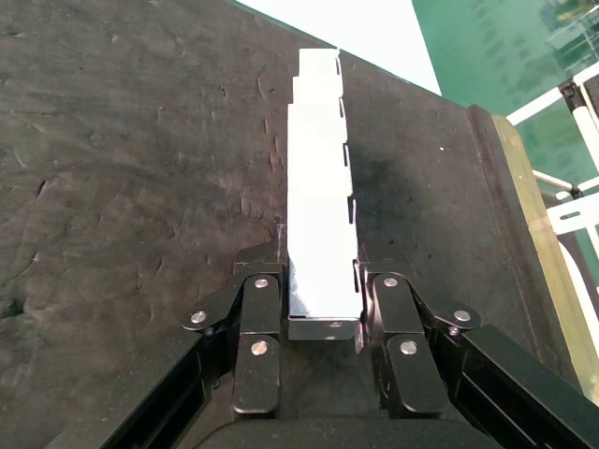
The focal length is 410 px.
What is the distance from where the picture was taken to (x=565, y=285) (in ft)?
1.00

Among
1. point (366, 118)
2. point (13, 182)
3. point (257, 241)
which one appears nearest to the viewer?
point (13, 182)

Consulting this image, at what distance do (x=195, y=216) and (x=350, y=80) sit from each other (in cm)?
14.7

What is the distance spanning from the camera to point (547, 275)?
29.9 cm

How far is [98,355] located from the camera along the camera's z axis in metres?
0.13

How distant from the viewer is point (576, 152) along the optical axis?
1.92 metres

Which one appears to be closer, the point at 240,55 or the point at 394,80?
the point at 240,55

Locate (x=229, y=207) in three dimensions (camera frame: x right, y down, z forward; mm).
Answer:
(-31, -8, 179)

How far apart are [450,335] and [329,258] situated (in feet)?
0.16

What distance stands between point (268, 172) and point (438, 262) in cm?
12.4

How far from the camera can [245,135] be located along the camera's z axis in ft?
0.64

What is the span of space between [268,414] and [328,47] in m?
0.24

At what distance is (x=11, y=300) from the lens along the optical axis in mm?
121

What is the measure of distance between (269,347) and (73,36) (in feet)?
0.48

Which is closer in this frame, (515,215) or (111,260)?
(111,260)

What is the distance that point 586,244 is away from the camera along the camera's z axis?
1505 mm

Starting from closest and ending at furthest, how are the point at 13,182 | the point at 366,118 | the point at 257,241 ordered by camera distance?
the point at 13,182, the point at 257,241, the point at 366,118

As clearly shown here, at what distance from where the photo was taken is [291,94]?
224 mm

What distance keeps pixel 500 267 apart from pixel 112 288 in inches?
9.94

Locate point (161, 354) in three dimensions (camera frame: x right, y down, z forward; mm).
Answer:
(-31, 30, 91)

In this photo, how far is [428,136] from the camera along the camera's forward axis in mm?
290

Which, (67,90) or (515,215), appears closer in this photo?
(67,90)

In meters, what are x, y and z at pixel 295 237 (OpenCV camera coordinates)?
(-0.002, 0.005, 0.145)
